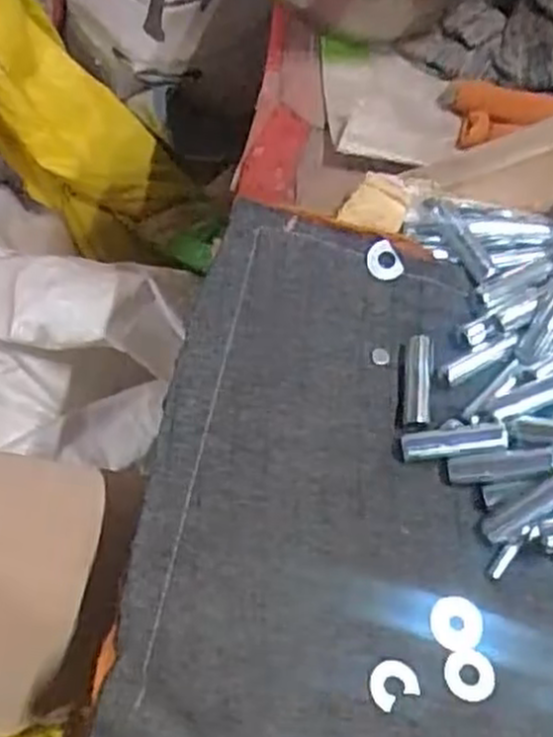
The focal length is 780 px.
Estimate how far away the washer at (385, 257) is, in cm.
37.5
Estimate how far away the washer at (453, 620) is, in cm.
30.8
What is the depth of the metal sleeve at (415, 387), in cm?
35.8
